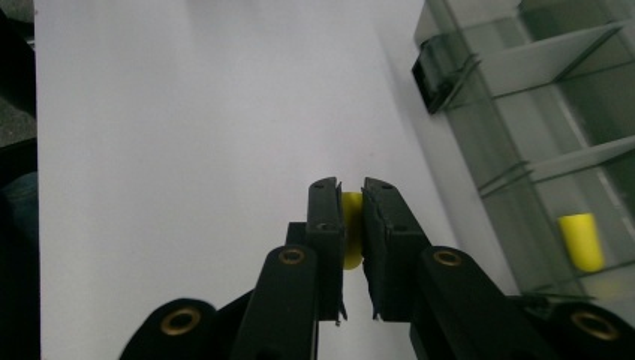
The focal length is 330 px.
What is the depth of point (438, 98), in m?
0.154
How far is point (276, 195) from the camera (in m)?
0.163
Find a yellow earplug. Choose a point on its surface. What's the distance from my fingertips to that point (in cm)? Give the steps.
Where the fingertips would meet: pixel (342, 198), depth ≈ 11.2 cm
Yellow earplug: pixel (578, 228), depth ≈ 14.3 cm
Ahead = object depth - fingertip depth = 14.3 - 11.2 = 3.1 cm
Right of the fingertips ≈ 10.7 cm
Down from the fingertips ≈ 1.5 cm
Total distance = √(ahead² + right² + down²) = √(3.1² + 10.7² + 1.5²) = 11.2 cm
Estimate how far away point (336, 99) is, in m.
0.177
